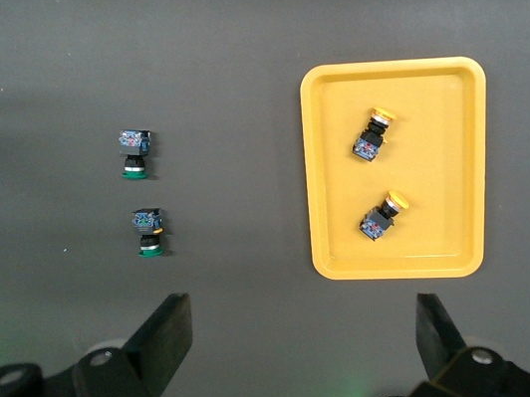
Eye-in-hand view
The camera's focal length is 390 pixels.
the yellow tray width (millimeters)	263
